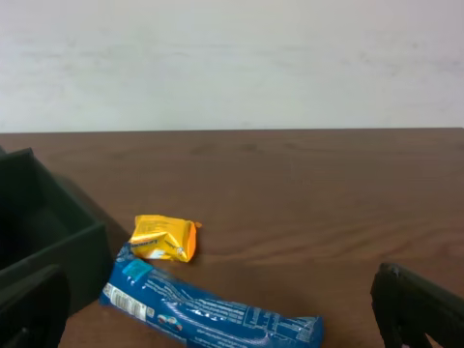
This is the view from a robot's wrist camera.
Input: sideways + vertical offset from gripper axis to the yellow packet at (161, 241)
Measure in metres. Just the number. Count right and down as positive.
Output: -0.057, 0.118
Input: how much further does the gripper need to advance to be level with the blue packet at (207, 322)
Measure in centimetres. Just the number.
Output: 8.6
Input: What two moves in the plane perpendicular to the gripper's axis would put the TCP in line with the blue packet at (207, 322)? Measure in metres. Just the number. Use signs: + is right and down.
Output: -0.008, 0.118
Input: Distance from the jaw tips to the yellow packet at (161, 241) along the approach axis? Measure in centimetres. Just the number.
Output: 18.0
